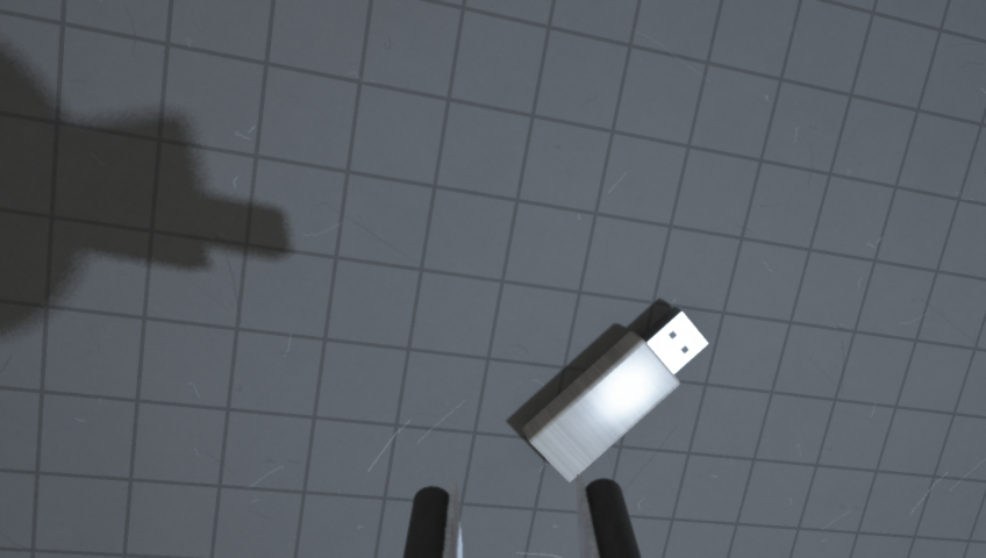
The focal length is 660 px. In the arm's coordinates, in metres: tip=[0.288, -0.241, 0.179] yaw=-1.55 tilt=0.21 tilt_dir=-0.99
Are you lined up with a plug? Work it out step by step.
Plug: at (614, 394)
Where the gripper would land: (451, 331)
Offset right in the picture ≈ 0.038 m
Offset up in the picture ≈ -0.018 m
Picture right, in the arm's axes = (cos(yaw), sin(yaw)) = (cos(-1.55), sin(-1.55)) = (0.021, -1.000)
Picture up, in the arm's axes = (-sin(yaw), cos(yaw)) = (1.000, 0.021)
Move = offset right × picture right + offset up × picture up = 0.038 × (0.021, -1.000) + (-0.018) × (1.000, 0.021) = (-0.017, -0.038) m
Target = tip + move = (0.288, -0.241) + (-0.017, -0.038) = (0.271, -0.279) m
Length of the move = √((-0.017)² + (-0.038)²) = 0.042 m
Lined up (within 0.02 m)? 0.042 ≥ 0.02, so no
